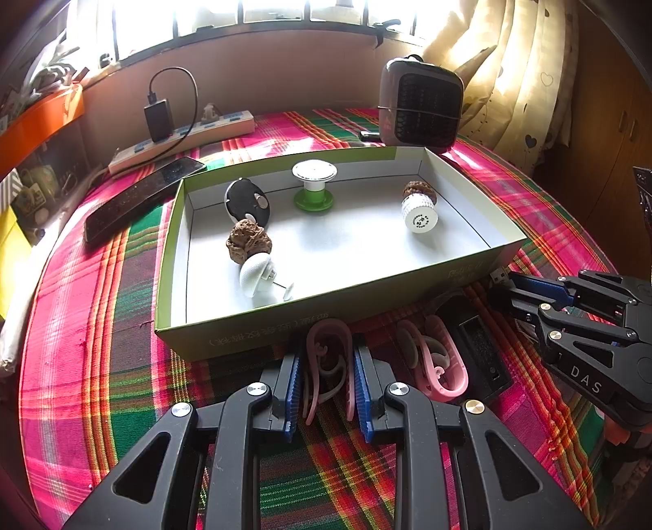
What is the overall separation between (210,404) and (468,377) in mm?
131

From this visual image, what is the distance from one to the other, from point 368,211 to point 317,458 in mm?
181

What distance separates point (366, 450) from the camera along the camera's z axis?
0.097 meters

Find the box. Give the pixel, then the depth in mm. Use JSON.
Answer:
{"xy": [469, 261], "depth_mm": 131}

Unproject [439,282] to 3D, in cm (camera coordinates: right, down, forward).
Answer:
(6.6, 0.3, 13.6)

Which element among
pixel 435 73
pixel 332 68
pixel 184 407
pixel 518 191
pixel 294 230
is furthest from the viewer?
pixel 332 68

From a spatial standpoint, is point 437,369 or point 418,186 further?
point 418,186

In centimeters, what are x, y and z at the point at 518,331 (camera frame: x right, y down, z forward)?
(13.6, 3.9, 13.6)

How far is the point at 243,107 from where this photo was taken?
0.426m

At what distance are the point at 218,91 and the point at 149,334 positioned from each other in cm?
50.3

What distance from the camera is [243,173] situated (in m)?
0.193

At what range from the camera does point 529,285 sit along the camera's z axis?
0.134 metres

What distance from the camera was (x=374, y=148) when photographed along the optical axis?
0.704 feet

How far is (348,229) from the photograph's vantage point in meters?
0.187

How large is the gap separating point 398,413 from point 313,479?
0.194 ft

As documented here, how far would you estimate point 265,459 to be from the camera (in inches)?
3.62

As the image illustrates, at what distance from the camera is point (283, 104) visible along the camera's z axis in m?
0.452

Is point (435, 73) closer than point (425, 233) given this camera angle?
No
